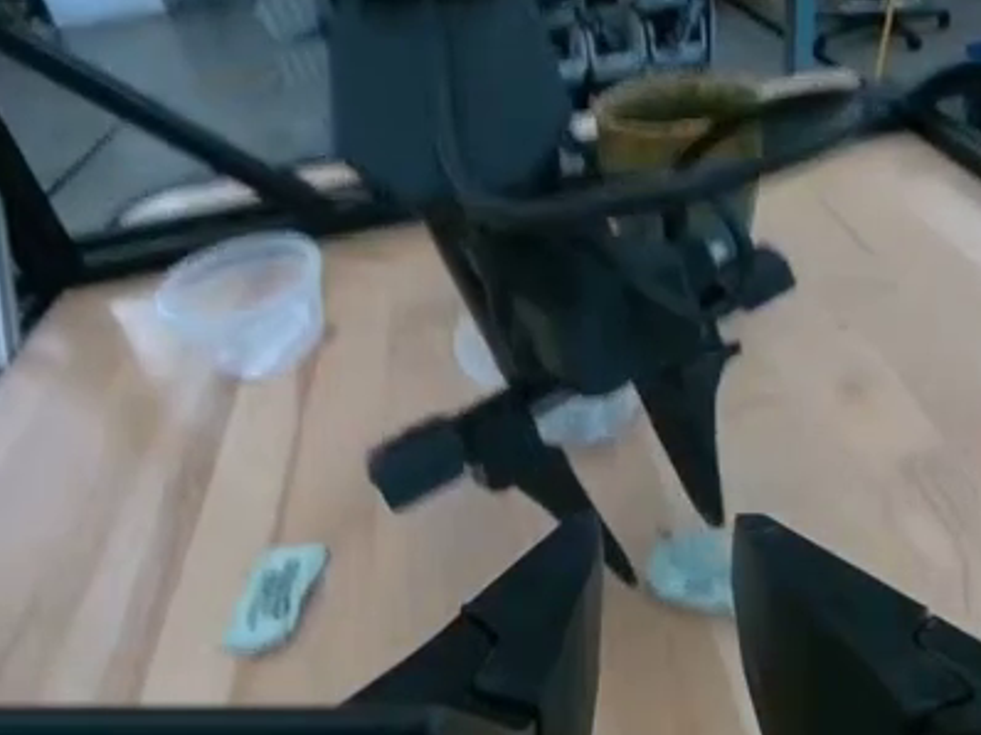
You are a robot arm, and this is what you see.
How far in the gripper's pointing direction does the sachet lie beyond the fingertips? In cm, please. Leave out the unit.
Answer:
19.9
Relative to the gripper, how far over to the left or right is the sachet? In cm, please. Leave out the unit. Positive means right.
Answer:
+3.4
